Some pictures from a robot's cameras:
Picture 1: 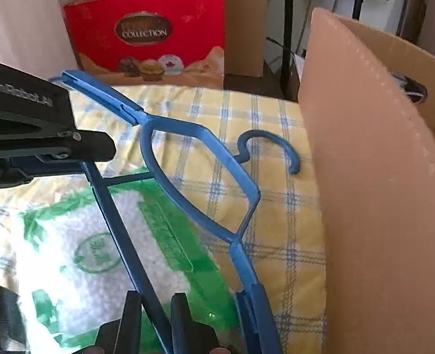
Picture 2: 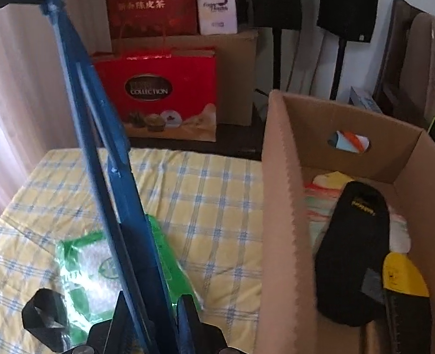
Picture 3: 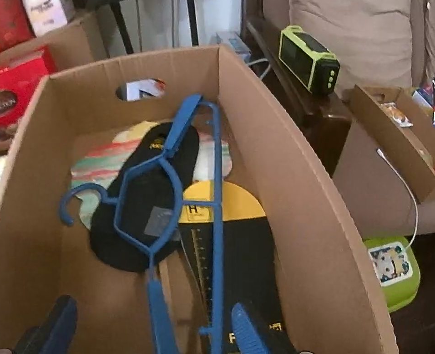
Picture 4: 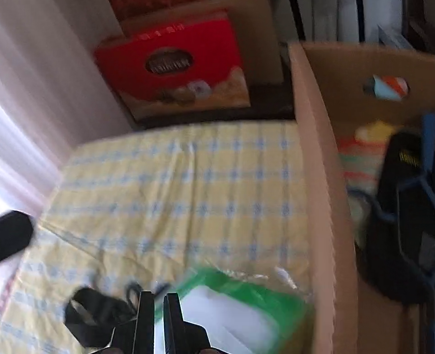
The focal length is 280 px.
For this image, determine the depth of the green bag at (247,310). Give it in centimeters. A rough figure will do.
Approximately 21 centimeters.
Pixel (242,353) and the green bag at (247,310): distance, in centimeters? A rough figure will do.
About 4 centimeters, straight-line.
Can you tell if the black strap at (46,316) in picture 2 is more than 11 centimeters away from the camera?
Yes.
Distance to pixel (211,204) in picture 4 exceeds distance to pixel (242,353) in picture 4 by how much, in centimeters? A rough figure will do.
Looks like 12 centimeters.
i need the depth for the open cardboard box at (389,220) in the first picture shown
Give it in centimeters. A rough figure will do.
Estimated at 11 centimeters.
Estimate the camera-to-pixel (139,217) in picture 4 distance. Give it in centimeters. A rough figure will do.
It's 31 centimeters away.
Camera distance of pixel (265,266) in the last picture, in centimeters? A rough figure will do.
Maybe 25 centimeters.
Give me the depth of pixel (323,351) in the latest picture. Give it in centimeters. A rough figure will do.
About 12 centimeters from the camera.
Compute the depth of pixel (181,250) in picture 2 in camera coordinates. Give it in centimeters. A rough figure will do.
29 centimeters, roughly.
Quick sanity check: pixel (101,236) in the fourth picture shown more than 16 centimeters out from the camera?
Yes.
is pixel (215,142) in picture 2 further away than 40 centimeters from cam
Yes.
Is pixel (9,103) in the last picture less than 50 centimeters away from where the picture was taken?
Yes.
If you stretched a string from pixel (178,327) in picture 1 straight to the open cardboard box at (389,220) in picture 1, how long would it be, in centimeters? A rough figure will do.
It's about 10 centimeters.
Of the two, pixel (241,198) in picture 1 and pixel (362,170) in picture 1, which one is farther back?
That's pixel (241,198) in picture 1.
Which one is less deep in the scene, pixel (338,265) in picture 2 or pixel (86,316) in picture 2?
Pretty sure it's pixel (86,316) in picture 2.
